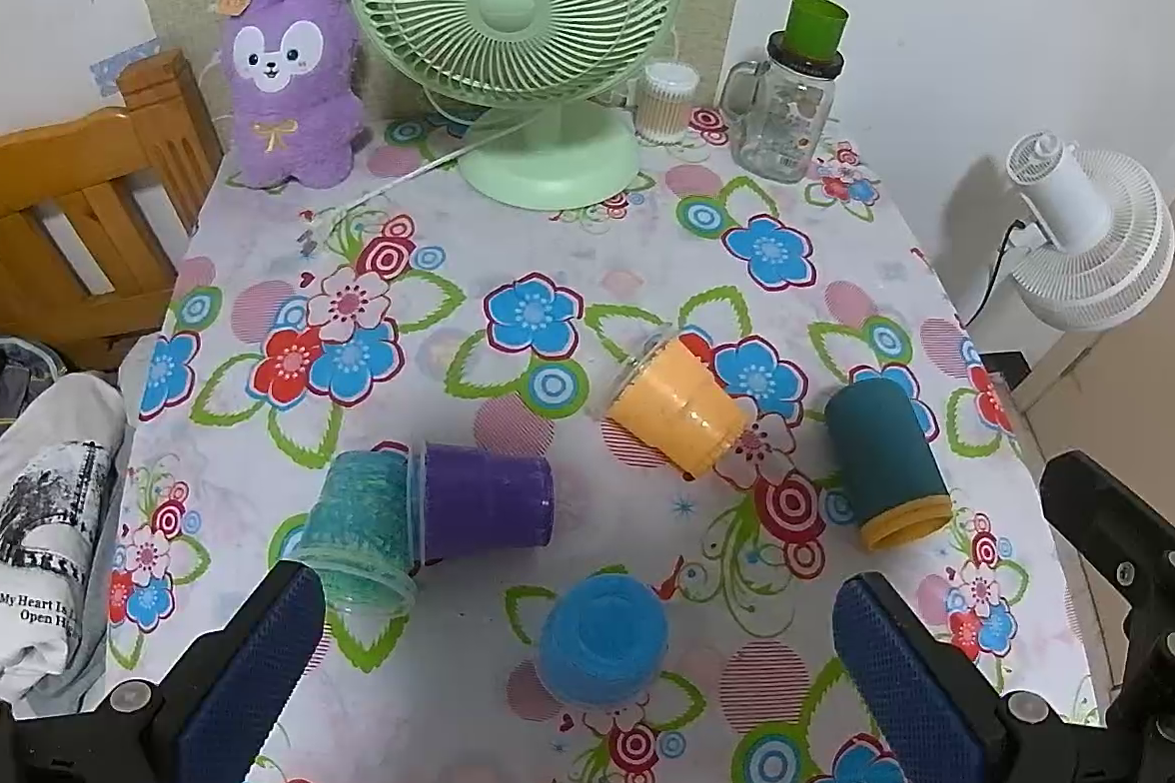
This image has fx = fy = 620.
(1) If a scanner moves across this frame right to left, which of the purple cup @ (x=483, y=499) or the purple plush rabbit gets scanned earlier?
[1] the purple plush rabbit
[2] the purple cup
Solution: 2
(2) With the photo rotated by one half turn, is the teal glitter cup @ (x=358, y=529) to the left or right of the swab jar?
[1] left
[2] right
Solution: 2
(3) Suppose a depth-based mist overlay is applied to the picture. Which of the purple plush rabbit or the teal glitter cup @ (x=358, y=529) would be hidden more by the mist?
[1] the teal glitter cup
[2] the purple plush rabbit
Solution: 2
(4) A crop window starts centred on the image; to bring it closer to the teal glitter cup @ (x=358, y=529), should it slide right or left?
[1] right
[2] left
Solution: 2
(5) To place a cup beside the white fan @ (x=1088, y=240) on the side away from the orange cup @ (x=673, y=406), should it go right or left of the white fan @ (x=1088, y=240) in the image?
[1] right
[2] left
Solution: 1
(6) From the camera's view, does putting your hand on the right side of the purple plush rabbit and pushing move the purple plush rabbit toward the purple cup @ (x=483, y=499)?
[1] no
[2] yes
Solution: 1
